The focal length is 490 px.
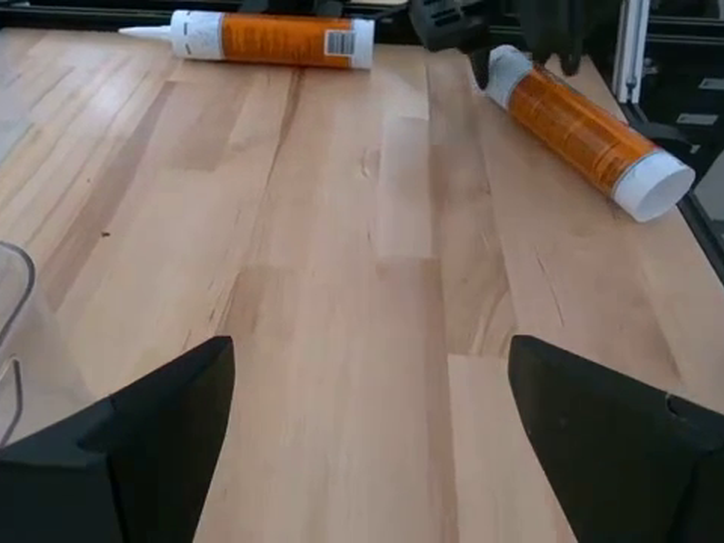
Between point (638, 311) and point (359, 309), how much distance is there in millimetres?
186

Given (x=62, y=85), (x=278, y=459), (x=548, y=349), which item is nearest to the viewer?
(x=548, y=349)

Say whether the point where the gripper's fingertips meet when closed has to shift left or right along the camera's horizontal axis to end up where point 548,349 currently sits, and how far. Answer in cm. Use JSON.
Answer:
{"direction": "right", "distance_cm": 3.4}

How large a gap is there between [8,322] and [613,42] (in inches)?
24.88

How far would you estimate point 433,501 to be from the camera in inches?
9.65

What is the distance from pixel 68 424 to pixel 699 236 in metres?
0.444

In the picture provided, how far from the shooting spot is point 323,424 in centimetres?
26.8

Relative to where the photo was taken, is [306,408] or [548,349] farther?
[306,408]

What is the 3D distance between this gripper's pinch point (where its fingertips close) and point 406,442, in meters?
0.172

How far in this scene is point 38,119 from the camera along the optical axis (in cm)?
44.9

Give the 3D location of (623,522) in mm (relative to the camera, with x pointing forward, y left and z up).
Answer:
(75, -39, -38)

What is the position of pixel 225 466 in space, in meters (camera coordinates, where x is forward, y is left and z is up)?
(0.249, 0.071, -0.102)

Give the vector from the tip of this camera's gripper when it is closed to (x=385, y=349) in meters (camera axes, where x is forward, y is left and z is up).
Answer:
(0.194, -0.011, -0.028)

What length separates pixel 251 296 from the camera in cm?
32.4

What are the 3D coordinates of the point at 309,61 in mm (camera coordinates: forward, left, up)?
(525, 57, 227)

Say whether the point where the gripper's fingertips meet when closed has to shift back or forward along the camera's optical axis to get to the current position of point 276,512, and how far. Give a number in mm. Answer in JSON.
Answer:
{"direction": "forward", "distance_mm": 127}

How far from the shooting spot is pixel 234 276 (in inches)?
13.17

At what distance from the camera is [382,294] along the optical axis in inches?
13.07

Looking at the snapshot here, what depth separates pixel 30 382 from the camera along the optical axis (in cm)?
27.1

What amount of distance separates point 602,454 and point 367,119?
0.437 m

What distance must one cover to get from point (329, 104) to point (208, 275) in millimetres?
243

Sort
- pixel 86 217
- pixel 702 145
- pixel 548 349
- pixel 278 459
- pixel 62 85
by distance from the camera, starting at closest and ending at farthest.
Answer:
pixel 548 349 < pixel 278 459 < pixel 86 217 < pixel 62 85 < pixel 702 145

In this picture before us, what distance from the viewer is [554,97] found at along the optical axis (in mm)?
431

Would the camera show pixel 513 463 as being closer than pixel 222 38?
Yes

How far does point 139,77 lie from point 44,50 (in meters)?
0.145

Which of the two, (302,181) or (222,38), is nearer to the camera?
(302,181)

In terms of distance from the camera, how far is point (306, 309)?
1.048 feet
